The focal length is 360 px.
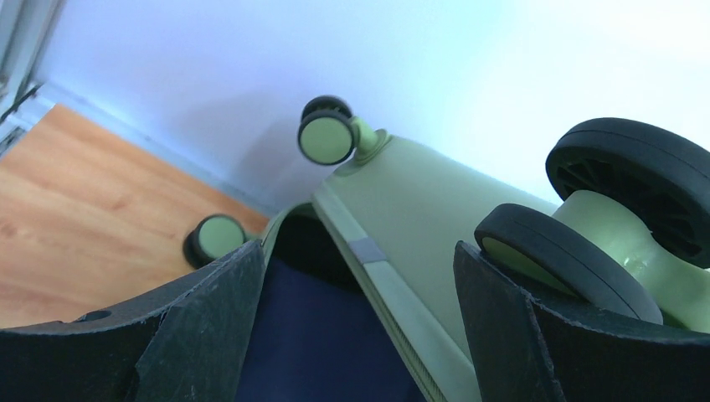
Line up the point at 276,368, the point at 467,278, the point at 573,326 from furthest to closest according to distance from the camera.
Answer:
the point at 276,368
the point at 467,278
the point at 573,326

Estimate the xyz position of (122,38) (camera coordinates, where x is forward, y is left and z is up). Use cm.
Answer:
(36.1, 24.2, 16.7)

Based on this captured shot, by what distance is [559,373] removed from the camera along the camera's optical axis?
2.80 inches

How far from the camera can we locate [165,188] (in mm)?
420

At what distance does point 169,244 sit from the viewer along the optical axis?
389 millimetres

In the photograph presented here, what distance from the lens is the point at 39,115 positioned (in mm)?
367

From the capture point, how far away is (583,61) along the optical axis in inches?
15.67

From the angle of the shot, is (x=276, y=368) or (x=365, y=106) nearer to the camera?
(x=276, y=368)

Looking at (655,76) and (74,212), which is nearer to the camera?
(74,212)

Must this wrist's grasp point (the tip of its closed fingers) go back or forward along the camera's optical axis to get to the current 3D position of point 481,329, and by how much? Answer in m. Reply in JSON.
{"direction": "back", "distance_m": 0.033}

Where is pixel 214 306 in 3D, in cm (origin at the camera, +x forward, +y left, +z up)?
(9.8, 4.0, -2.8)

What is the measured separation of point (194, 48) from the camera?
1.219ft

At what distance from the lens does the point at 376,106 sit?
1.416 ft

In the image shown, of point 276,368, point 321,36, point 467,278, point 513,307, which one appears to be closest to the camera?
point 513,307

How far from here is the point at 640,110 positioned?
446 millimetres

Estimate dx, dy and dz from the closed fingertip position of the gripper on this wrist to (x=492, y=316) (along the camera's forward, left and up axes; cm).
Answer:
(-4.3, -4.0, -1.6)

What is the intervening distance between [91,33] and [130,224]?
0.193m

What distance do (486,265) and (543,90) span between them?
1.268 feet

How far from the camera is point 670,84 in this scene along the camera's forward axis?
0.423 m

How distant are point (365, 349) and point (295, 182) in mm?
258

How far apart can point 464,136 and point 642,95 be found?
0.703 ft

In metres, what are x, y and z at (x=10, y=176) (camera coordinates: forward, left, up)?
(0.314, 0.309, 0.025)

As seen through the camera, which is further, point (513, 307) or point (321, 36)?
point (321, 36)

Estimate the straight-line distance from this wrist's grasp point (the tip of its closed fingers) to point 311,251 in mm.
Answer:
264

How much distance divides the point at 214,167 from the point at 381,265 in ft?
1.093

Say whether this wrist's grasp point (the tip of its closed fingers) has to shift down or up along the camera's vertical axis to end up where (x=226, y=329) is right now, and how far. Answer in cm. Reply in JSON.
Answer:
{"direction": "down", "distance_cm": 2.0}

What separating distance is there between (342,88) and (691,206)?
36.1cm
